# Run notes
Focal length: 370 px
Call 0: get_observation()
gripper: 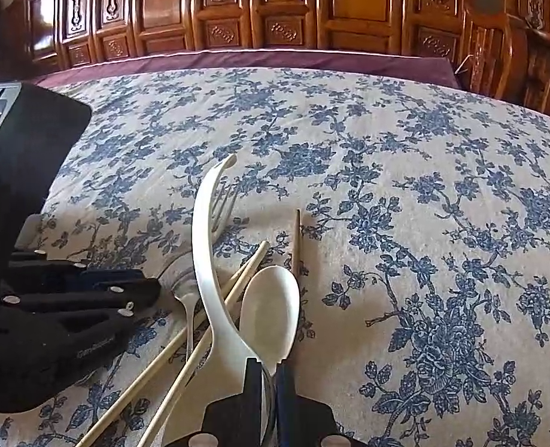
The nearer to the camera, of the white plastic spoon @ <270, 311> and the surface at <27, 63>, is the white plastic spoon @ <270, 311>.
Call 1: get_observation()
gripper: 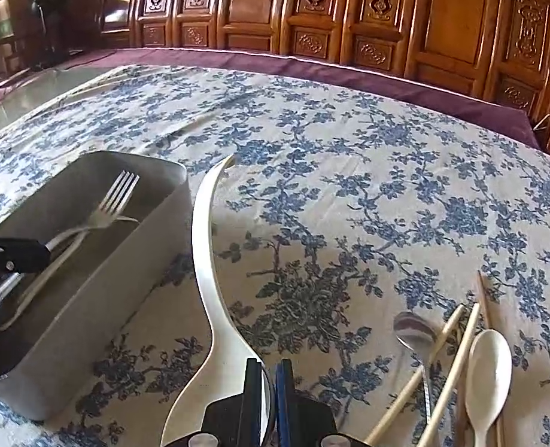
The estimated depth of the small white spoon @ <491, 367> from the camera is 19.1cm.
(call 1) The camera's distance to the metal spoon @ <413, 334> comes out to 22.2cm.
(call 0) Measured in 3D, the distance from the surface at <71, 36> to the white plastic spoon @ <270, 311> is 171.0cm.
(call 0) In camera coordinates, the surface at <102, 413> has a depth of 16.5cm.
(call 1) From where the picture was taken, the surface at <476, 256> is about 28.6cm away.
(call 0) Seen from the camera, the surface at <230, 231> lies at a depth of 26.8cm.
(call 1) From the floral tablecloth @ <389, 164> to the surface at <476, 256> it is 15.0cm.
